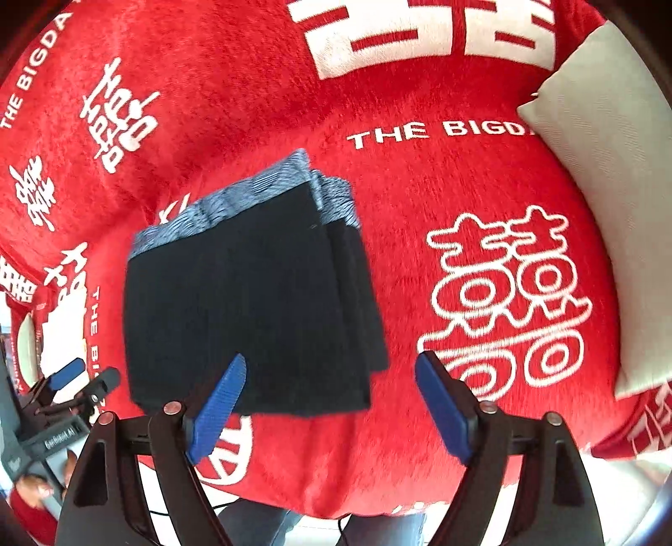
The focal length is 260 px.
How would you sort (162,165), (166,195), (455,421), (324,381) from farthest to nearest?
(166,195), (162,165), (324,381), (455,421)

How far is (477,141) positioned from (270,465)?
41.8cm

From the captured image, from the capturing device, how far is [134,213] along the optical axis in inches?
14.67

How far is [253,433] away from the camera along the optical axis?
228mm

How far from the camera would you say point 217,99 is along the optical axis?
21.8cm

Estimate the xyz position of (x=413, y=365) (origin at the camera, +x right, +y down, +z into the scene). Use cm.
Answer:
(6.9, 6.6, 20.1)

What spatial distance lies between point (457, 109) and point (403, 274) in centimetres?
22.4

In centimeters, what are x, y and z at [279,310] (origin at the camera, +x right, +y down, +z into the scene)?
(-3.3, 1.7, 17.1)

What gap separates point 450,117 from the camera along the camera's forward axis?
23.6 centimetres

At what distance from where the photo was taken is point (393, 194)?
235 millimetres

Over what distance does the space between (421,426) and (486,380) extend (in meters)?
0.07

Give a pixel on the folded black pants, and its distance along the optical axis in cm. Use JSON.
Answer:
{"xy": [251, 303], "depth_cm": 18.0}

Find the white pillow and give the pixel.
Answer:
[608,167]

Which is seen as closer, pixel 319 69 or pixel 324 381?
pixel 324 381

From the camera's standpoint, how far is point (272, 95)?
232 millimetres

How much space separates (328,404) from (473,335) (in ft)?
0.43

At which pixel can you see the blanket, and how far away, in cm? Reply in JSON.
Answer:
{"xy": [420, 177], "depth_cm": 23.1}

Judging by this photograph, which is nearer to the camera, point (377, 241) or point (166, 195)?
point (377, 241)

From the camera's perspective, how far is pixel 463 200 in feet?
0.70

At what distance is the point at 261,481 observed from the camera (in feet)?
0.73
